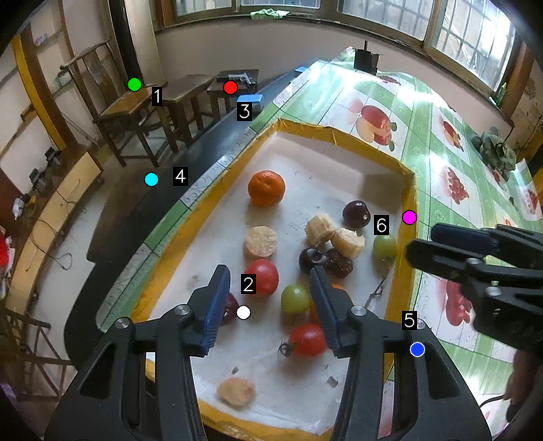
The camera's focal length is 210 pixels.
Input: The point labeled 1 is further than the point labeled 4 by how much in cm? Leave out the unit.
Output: 45.7
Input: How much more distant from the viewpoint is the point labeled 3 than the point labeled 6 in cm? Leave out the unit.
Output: 76.2
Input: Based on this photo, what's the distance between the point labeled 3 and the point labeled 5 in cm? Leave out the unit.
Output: 121.0
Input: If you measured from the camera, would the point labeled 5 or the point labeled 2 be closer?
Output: point labeled 5
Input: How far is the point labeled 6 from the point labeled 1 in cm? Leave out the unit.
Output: 182.7
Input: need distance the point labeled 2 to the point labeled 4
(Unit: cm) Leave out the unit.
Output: 66.1
